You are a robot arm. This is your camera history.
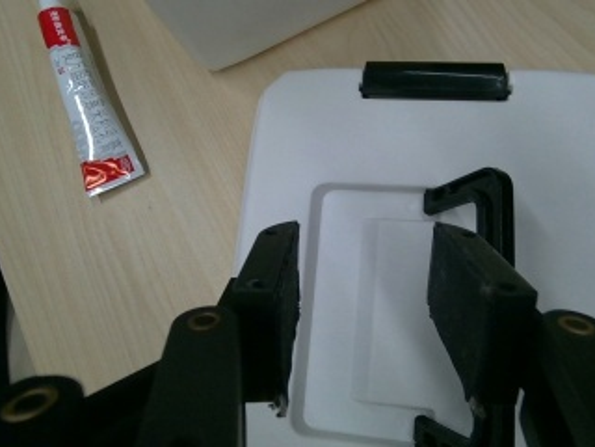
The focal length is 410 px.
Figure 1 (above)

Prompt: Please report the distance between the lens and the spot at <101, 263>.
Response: Approximately 23.4cm.

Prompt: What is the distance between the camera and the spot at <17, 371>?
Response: I'd estimate 32.1cm.

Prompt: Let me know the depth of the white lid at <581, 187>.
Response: The white lid at <581, 187> sits about 17.0cm away.

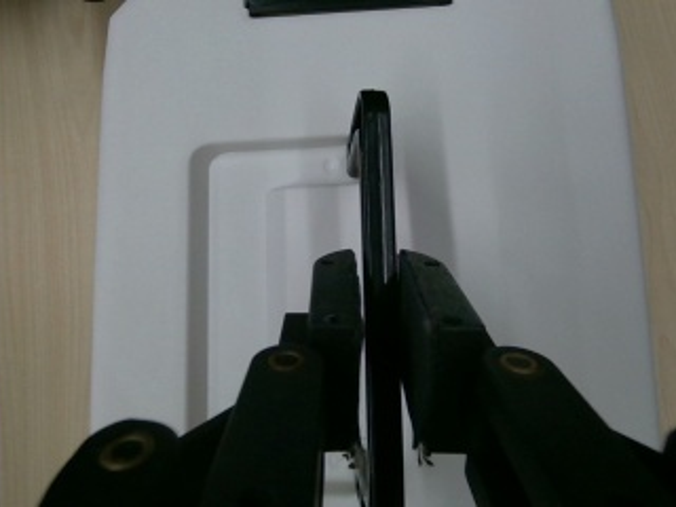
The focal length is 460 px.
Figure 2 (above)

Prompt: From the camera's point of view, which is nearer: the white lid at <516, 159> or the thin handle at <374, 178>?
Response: The closer one is the thin handle.

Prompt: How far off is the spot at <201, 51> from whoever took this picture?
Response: It's roughly 15.4cm from the lens.

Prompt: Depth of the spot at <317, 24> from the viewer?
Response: It's about 15.0cm away.

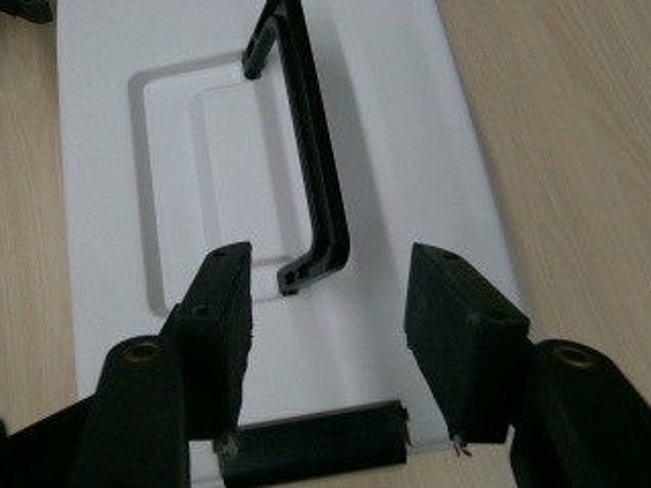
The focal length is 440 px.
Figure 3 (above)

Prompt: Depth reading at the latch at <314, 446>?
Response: It's roughly 16.0cm from the lens.

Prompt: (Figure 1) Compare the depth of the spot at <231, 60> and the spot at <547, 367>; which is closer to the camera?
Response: The spot at <547, 367> is nearer the lens.

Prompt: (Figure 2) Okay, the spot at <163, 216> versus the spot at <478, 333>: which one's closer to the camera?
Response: The spot at <478, 333> is in front.

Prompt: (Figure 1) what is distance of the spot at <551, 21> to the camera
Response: Roughly 21.4cm from the viewpoint.

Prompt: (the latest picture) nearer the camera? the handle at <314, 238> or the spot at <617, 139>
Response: That would be the handle at <314, 238>.

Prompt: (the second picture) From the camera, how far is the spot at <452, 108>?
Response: Around 14.2cm.

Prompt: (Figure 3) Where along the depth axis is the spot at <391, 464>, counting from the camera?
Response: Roughly 16.3cm.

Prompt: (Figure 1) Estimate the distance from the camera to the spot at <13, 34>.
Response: Close to 28.1cm.

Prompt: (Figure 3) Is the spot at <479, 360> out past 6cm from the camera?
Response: Yep.

